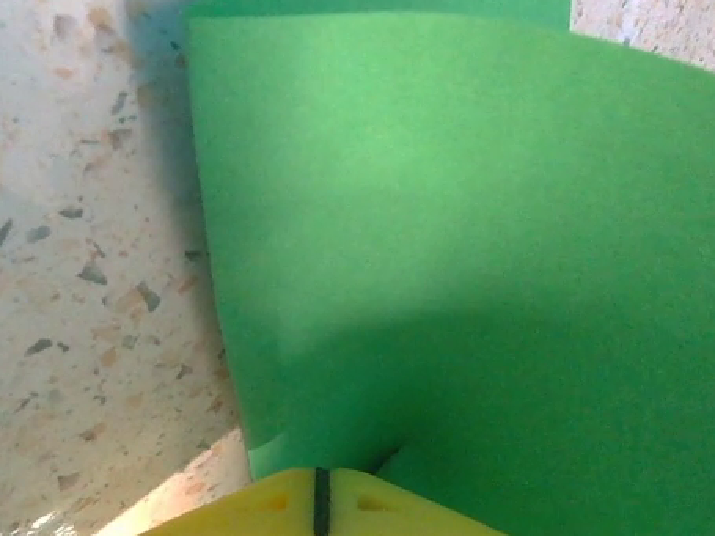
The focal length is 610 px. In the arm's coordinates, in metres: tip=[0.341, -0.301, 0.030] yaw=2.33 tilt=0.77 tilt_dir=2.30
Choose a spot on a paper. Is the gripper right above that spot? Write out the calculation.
Paper: at (519, 261)
Where the gripper would land: (256, 447)
Error right in the picture: about 0.031 m
Error up in the picture: about 0.034 m
Picture right, in the arm's axes = (cos(yaw), sin(yaw)) = (cos(2.33), sin(2.33)) = (-0.688, 0.725)
Picture up, in the arm's axes = (-sin(yaw), cos(yaw)) = (-0.725, -0.688)
Move = error right * picture right + error up * picture up = 0.031 * (-0.688, 0.725) + 0.034 * (-0.725, -0.688) = (-0.046, -0.001) m
Goal = tip + move = (0.341, -0.301) + (-0.046, -0.001) = (0.295, -0.302) m
Length of the move = sqrt((-0.046)^2 + (-0.001)^2) = 0.046 m
Lined up (within 0.02 m)? 0.046 >= 0.02, so no
